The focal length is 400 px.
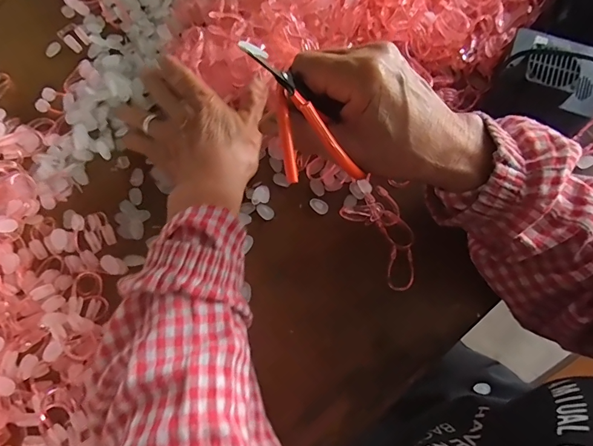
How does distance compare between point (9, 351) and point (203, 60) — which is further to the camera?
point (203, 60)

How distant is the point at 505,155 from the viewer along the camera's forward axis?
0.786 feet

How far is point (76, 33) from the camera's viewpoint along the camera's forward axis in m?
0.403

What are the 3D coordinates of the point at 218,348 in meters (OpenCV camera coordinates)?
(-0.044, 0.071, 0.228)

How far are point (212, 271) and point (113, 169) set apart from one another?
0.175 m

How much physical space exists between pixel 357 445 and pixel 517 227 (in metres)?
0.187

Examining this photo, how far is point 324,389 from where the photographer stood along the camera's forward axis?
0.994 feet

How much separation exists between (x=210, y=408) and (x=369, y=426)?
5.57 inches

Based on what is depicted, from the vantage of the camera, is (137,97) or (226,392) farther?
(137,97)

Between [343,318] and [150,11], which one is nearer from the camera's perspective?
[343,318]

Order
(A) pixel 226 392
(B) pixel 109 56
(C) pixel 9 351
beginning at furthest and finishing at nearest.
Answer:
1. (B) pixel 109 56
2. (C) pixel 9 351
3. (A) pixel 226 392

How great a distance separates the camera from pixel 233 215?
0.287 metres

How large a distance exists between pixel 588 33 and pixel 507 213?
25.4 cm

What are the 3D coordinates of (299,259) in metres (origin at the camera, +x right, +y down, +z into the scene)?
(0.002, 0.031, 0.336)

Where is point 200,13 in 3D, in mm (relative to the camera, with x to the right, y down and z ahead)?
(-93, -204, 391)

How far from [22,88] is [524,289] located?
1.593ft

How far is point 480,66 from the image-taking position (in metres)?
0.382

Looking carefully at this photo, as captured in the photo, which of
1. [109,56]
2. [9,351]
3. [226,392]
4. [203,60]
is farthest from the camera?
[109,56]

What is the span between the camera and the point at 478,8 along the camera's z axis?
37.5 centimetres

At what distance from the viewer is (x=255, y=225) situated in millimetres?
346

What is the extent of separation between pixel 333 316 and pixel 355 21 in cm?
26.3

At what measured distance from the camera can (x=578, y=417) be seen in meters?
0.217

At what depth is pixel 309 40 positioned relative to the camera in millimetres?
356
